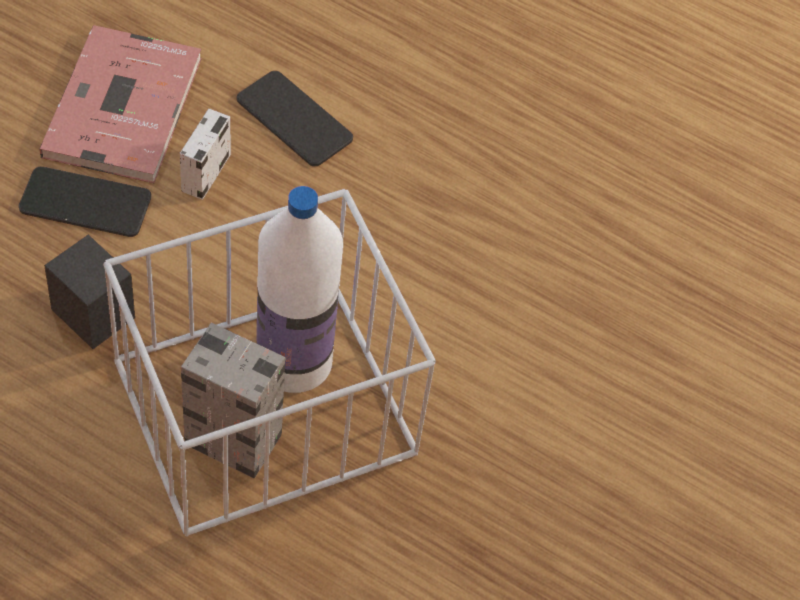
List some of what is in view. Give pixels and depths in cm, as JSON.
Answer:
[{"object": "box", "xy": [232, 396], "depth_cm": 174.9}]

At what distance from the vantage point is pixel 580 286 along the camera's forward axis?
2.054m

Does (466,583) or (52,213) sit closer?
(466,583)

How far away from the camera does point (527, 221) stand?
2.101 m

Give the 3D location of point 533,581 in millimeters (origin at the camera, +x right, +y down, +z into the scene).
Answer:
(144, 304, 1834)

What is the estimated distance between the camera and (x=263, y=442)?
6.039ft

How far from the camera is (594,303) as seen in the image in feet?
6.698

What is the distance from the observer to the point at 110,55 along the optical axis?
217.0 cm

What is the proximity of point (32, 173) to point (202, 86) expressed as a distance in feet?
0.829

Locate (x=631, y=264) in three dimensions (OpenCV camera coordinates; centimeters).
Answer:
(28.3, -4.3, 207.8)

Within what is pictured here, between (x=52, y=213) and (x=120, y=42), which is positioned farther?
(x=120, y=42)

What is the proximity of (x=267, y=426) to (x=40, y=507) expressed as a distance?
11.94 inches

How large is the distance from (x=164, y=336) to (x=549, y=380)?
449mm

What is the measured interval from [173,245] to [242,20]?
54.8 centimetres

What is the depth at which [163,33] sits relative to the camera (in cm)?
222.3

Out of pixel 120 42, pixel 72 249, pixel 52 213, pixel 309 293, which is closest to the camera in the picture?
pixel 309 293

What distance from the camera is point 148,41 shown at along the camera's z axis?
2188mm

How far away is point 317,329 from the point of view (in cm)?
184.0
